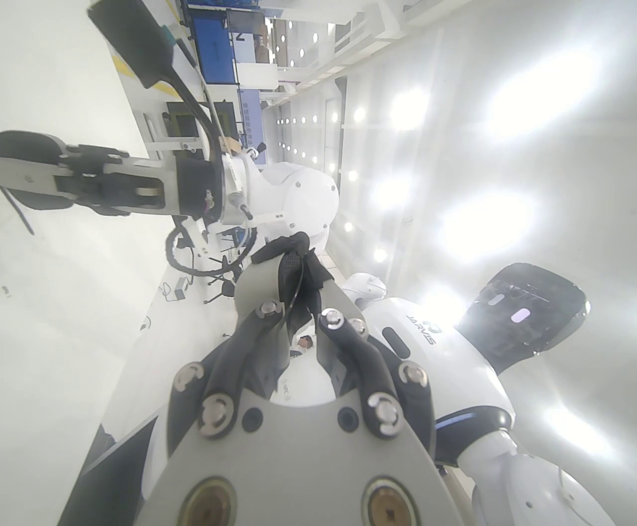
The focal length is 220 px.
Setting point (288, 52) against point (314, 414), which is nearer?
point (314, 414)

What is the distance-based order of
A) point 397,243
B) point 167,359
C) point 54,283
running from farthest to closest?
1. point 397,243
2. point 167,359
3. point 54,283

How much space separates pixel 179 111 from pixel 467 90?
3.453 m

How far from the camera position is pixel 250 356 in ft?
0.266

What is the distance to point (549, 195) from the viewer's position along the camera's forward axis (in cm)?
192.7

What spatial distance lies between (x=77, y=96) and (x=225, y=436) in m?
0.559

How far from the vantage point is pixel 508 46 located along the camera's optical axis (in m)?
2.043

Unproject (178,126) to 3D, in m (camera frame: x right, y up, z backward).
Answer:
(-1.671, 1.759, -2.899)

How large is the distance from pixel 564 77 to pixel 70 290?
9.216 feet

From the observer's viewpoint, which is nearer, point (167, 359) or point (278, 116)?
point (167, 359)

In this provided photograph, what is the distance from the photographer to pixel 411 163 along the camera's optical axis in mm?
3488

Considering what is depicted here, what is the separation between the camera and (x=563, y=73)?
1569mm

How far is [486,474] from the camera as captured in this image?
0.323 m

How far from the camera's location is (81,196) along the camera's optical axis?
193 mm

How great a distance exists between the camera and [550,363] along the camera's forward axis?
2294 mm

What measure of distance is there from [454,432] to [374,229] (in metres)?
5.080

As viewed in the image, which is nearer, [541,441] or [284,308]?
[284,308]

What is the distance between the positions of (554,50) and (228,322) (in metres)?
4.485

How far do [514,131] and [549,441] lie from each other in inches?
123.08

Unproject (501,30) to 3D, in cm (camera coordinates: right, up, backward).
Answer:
(184.4, 217.6, -209.7)

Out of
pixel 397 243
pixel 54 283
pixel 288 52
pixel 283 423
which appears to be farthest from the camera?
pixel 288 52

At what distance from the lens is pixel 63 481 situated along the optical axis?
9.22 inches

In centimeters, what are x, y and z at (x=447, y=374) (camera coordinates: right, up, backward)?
(22.8, -18.3, -35.9)
